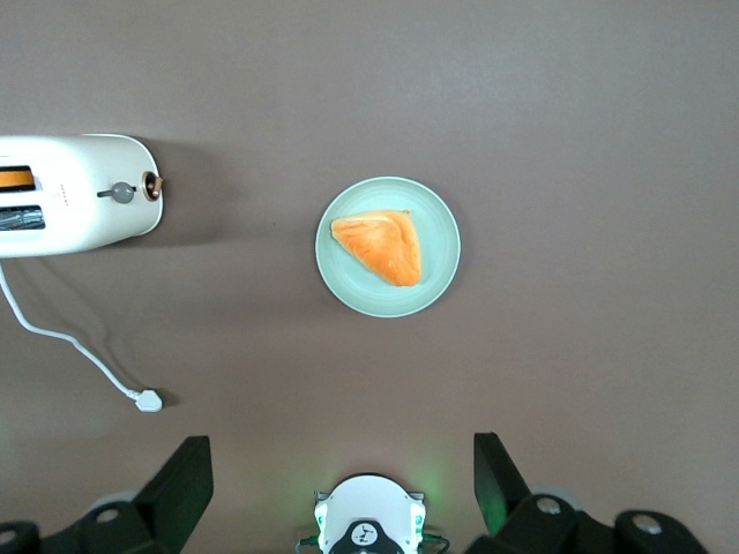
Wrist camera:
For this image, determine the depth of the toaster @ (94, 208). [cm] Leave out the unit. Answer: 48.0
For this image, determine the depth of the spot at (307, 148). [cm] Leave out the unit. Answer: 60.3
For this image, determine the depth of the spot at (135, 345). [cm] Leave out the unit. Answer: 69.5
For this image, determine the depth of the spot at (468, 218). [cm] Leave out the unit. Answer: 62.2
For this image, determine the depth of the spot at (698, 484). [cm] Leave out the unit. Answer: 73.2
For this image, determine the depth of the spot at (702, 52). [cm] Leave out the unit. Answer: 55.5
